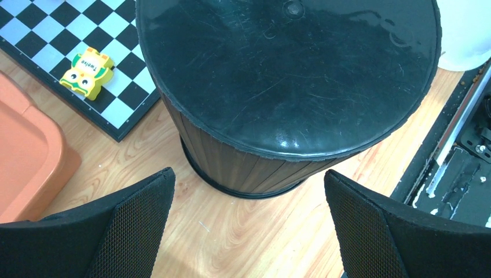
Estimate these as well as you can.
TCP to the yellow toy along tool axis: 23 cm.
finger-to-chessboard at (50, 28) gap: 45 cm.
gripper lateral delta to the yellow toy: Left: 24 cm.
